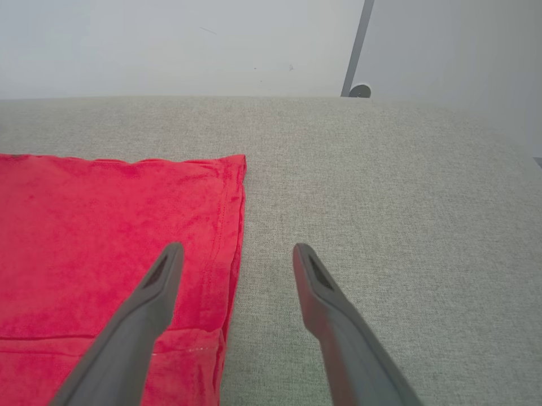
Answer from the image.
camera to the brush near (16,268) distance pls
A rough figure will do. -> not in view
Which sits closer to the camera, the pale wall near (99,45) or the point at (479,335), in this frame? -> the point at (479,335)
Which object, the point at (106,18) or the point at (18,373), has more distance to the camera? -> the point at (106,18)
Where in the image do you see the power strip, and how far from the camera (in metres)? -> not visible
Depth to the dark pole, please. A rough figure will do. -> 0.52 m
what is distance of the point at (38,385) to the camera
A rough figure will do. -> 0.13 m
